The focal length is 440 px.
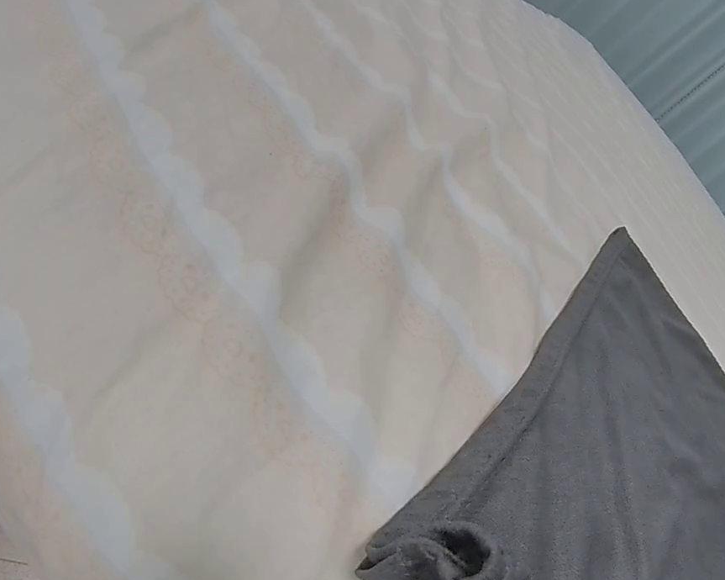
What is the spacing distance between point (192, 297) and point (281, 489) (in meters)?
0.07

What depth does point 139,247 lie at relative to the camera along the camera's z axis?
0.477ft

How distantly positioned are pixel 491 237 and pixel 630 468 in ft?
0.50

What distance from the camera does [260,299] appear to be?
15.4cm

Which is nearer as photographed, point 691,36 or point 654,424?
point 654,424

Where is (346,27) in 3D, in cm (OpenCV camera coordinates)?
(-2.0, -19.1, 30.9)

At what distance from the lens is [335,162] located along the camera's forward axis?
21.4cm

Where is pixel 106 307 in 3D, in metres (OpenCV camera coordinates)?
(-0.078, 0.003, 0.130)

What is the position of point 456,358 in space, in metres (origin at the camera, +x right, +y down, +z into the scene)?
(0.039, 0.029, 0.182)

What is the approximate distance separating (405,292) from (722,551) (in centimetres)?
25.7

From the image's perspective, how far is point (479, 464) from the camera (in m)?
0.15

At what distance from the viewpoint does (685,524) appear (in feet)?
0.58

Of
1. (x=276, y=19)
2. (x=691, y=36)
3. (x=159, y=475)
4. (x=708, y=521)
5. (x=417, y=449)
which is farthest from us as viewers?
(x=691, y=36)

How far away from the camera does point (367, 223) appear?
20.1cm

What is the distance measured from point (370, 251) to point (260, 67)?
12.4cm

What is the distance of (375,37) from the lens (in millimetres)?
323

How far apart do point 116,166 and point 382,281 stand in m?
0.11

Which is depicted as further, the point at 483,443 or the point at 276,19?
the point at 276,19

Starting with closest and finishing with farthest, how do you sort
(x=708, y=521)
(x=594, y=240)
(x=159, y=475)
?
(x=159, y=475), (x=708, y=521), (x=594, y=240)

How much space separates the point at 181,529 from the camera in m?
0.11

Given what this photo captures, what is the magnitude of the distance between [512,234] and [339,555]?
20.8cm

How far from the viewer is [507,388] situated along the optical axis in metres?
0.19

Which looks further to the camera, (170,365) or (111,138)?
(111,138)
